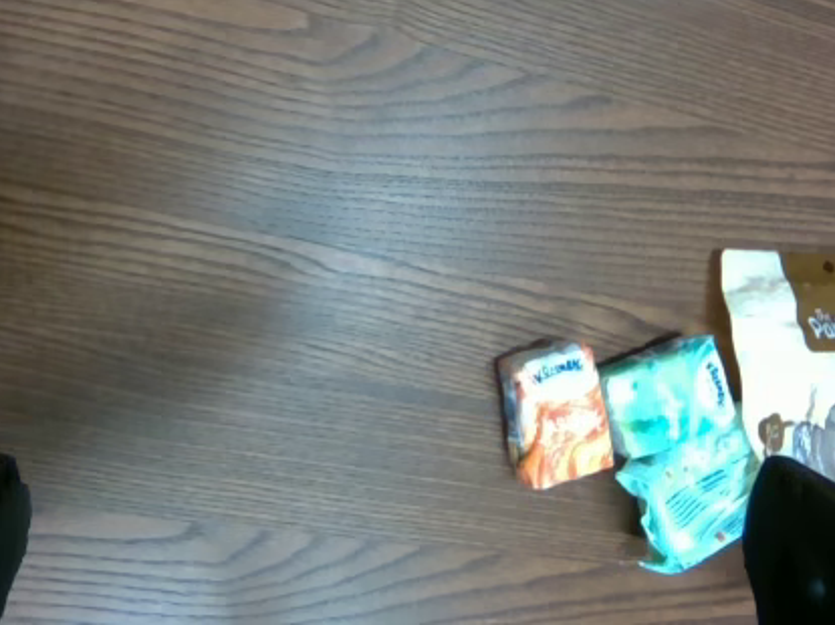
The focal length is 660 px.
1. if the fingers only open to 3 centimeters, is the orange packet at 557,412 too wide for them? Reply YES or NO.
YES
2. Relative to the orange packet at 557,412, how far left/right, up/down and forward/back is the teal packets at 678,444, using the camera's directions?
right by 7.6 centimeters, then down by 2.3 centimeters, then forward by 1.7 centimeters
